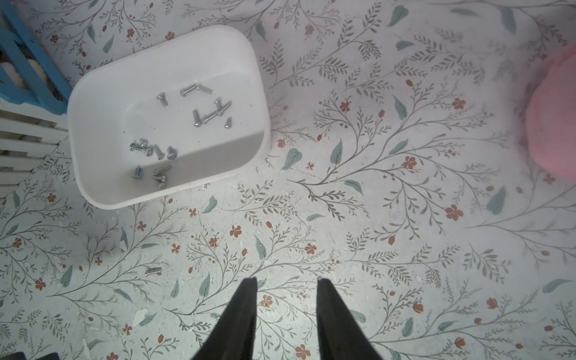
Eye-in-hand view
### The small screw near [136, 175] sideways from the fingers: how far? Use millimetres. Don't use digits.
Left by two hundred twenty-one millimetres

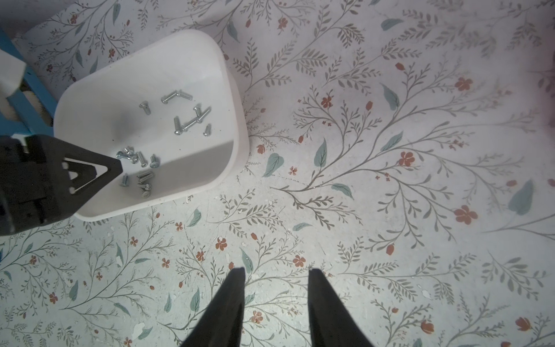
### The small silver screw near [155, 163] sideways from the fingers: how far? Use millimetres. Don't use digits.
Left by one hundred seventy-five millimetres

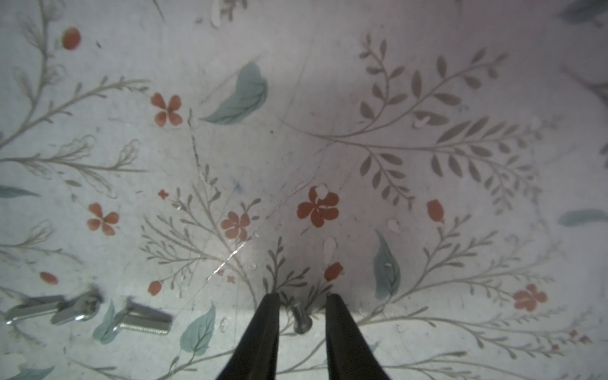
### The small silver screw near [83, 310] sideways from the fingers: how far? Use millimetres. Don't use digits.
Left by ninety-nine millimetres

